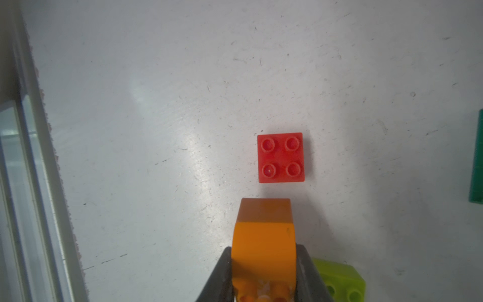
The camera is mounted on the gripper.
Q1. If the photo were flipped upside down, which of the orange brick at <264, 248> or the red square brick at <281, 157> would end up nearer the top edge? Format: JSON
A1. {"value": "the orange brick"}

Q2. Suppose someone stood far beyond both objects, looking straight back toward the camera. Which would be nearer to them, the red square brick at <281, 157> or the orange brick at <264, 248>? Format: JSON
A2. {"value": "the red square brick"}

